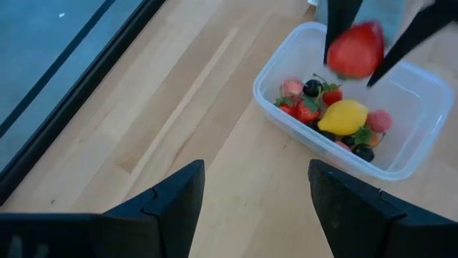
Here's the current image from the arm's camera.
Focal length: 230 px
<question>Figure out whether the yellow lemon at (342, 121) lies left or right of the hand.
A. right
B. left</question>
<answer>A. right</answer>
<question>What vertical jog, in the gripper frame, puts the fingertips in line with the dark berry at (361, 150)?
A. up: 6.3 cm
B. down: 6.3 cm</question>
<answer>B. down: 6.3 cm</answer>
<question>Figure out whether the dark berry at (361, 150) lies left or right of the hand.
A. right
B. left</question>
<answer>A. right</answer>
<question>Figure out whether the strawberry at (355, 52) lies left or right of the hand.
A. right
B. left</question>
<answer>A. right</answer>
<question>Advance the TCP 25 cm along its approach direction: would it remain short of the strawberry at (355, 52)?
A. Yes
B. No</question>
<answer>B. No</answer>
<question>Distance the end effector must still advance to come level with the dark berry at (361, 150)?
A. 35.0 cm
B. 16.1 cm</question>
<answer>B. 16.1 cm</answer>
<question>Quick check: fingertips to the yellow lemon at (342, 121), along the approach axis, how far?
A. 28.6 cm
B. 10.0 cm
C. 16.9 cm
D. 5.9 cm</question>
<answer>C. 16.9 cm</answer>
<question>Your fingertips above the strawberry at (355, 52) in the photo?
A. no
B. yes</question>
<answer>A. no</answer>
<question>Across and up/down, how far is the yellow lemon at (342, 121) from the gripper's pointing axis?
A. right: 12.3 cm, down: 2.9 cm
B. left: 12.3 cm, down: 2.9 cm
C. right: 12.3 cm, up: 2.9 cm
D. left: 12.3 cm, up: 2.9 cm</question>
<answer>A. right: 12.3 cm, down: 2.9 cm</answer>
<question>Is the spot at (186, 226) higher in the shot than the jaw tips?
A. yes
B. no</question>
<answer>B. no</answer>
